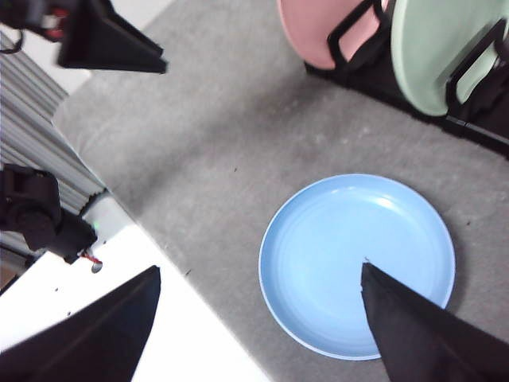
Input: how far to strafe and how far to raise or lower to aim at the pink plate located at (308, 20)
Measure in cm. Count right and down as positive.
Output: (6.4, -11.0)
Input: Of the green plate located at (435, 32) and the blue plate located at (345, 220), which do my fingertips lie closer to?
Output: blue plate
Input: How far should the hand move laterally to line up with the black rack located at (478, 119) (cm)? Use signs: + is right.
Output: 25.1
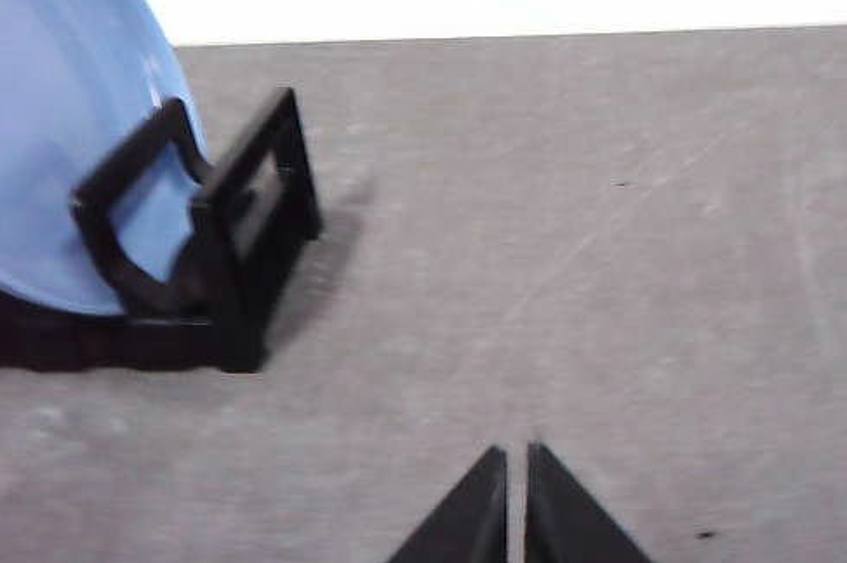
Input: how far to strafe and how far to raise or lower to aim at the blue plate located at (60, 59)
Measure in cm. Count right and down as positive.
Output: (-20.5, -3.8)
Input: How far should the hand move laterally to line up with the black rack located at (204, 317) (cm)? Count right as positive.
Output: -12.7
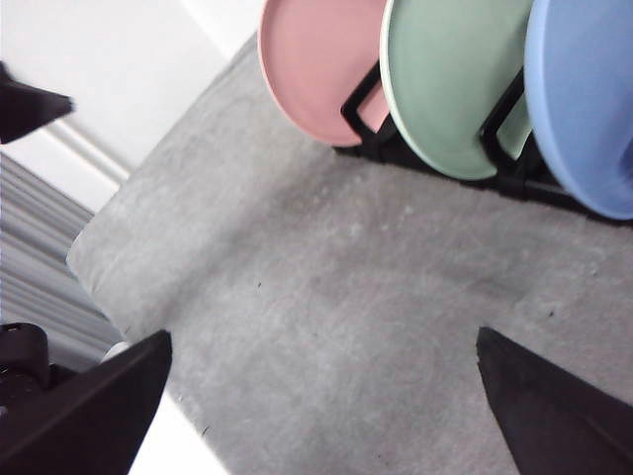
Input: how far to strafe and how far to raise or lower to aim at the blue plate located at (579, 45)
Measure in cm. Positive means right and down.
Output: (15.9, -8.2)
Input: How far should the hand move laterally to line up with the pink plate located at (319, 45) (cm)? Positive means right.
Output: -0.5
